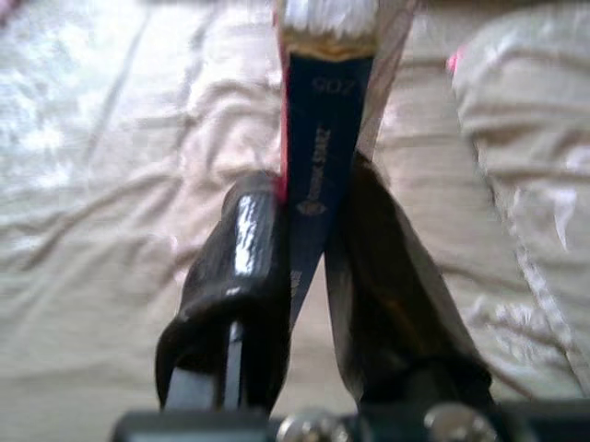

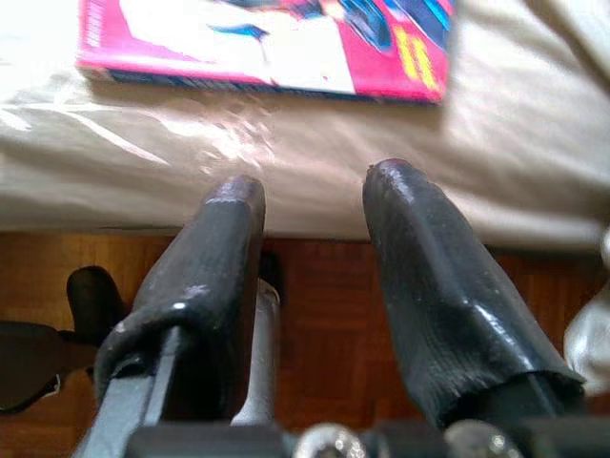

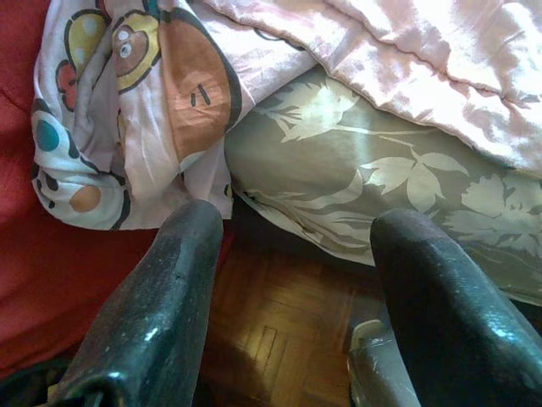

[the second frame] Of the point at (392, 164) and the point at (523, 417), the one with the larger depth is the point at (392, 164).
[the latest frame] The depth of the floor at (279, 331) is 65.3 centimeters.
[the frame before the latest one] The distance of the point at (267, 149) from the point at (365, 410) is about 78.0 centimeters.
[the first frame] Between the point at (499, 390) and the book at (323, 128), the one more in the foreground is the book at (323, 128).
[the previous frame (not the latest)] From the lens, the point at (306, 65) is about 21.8 centimeters away.
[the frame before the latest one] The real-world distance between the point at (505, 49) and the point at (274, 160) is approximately 14.9 centimeters.
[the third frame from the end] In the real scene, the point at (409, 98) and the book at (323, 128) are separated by 55.8 centimeters, point to point.
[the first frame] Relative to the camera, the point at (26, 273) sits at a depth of 44.5 centimeters.
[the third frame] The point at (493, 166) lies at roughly 28.0 centimeters from the camera.
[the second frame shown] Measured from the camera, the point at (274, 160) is 23.0 centimeters away.
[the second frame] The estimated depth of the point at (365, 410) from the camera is 84.2 centimeters.
